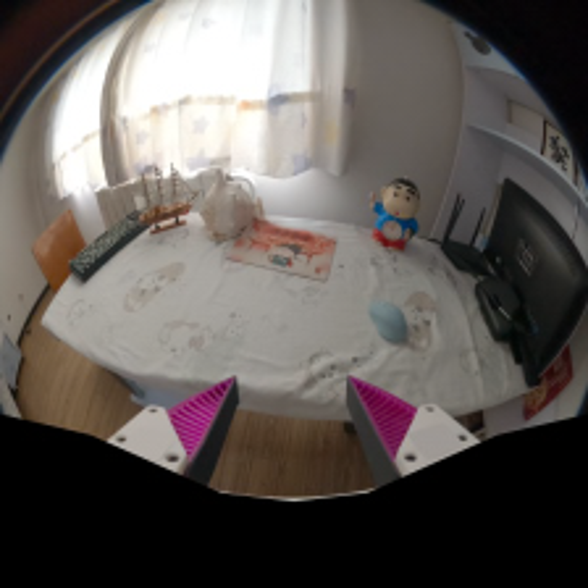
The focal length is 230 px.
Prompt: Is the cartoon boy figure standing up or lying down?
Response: The cartoon boy figure is standing upright.

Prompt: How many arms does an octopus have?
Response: An octopus has eight arms.

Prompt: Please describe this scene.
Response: A table with a white patterned cloth stands in a bright room near a curtained window. On it are a model ship, a pale rounded object, a reddish printed sheet, a cartoon boy figure, a light blue object and a black screen. A gripper with two pink ridged fingers reaches in from the bottom.

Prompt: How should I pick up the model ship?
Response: Gently by its base, avoiding the masts.

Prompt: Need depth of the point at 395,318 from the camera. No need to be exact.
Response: 420 mm.

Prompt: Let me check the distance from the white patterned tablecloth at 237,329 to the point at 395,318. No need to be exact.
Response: 304 mm.

